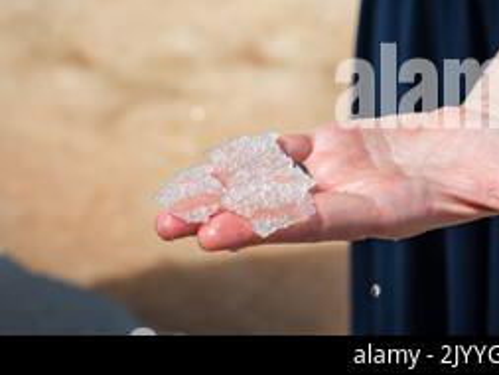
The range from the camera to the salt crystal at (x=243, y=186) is 760 millimeters.
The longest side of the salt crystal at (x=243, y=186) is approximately 60 millimeters.
